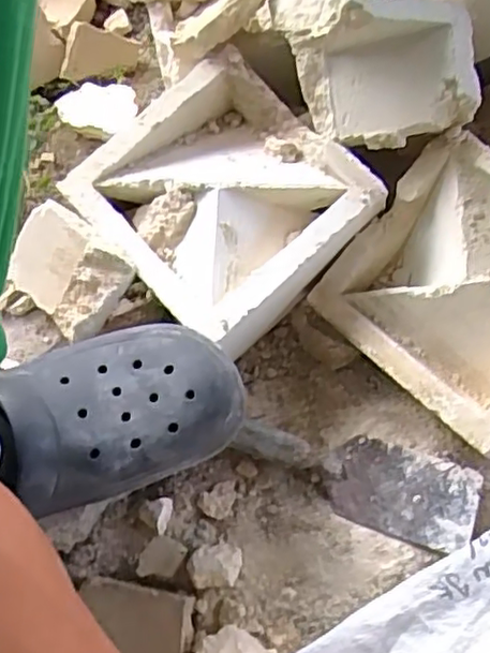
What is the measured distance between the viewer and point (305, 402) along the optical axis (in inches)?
24.41

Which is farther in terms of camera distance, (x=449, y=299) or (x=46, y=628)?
(x=449, y=299)

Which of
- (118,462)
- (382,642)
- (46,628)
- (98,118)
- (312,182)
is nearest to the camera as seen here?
(46,628)

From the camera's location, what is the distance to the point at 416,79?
0.548 meters

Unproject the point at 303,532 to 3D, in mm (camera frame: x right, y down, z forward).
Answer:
(47, 164, 562)

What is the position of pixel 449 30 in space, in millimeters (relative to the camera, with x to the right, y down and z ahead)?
(163, -236, 537)

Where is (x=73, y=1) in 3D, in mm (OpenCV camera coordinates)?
(-210, -398, 837)

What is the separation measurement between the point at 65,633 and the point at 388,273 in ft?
1.316

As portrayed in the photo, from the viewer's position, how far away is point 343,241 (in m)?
0.580

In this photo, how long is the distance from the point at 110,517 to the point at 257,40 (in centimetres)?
45.7

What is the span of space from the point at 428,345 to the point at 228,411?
198mm

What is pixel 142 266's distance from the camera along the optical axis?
0.572m

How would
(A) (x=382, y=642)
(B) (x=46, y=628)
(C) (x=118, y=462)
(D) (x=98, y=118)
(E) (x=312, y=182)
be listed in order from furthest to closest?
(D) (x=98, y=118) > (E) (x=312, y=182) > (A) (x=382, y=642) > (C) (x=118, y=462) > (B) (x=46, y=628)

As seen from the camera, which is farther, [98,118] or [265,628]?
[98,118]

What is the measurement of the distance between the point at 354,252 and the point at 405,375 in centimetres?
11.8

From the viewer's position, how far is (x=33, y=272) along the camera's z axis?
56.7cm

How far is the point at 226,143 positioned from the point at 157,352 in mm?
237

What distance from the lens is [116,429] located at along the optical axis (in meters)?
0.479

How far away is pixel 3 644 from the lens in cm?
31.2

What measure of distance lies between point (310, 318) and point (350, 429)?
10.6 centimetres

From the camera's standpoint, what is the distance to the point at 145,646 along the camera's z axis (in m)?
0.532

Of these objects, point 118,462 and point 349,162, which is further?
point 349,162

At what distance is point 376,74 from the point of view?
0.556 m
